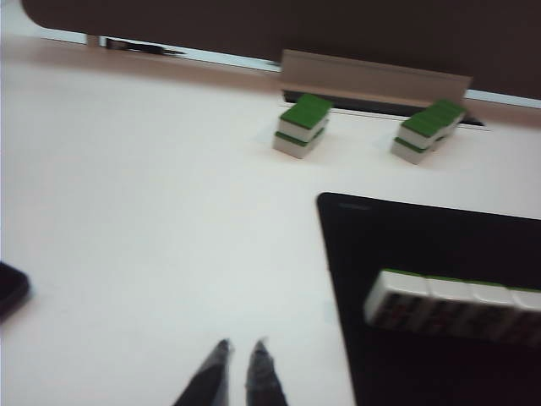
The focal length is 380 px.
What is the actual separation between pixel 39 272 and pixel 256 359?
172 mm

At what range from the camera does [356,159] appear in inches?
20.28

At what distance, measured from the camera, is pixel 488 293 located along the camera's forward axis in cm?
28.3

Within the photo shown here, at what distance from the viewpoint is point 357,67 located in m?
0.699

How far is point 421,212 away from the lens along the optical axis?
1.424 feet

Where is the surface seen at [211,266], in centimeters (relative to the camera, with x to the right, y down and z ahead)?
(-5.5, 5.2, 31.8)

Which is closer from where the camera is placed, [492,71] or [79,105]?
[79,105]

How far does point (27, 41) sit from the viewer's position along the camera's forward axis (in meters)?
0.638

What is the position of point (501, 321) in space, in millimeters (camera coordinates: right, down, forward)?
(165, 87, 285)

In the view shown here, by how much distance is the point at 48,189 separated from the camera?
35.8 centimetres

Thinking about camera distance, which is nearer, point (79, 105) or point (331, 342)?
point (331, 342)

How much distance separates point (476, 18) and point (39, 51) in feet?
2.389

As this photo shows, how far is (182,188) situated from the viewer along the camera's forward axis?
15.60 inches

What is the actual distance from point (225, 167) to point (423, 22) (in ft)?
1.544

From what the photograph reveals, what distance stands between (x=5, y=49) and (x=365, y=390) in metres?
0.694

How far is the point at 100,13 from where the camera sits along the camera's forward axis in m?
0.625

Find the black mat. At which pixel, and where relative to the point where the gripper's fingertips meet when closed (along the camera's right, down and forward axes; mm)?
(439, 255), offset (169, 12, 284)

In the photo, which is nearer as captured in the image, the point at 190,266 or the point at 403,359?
the point at 403,359
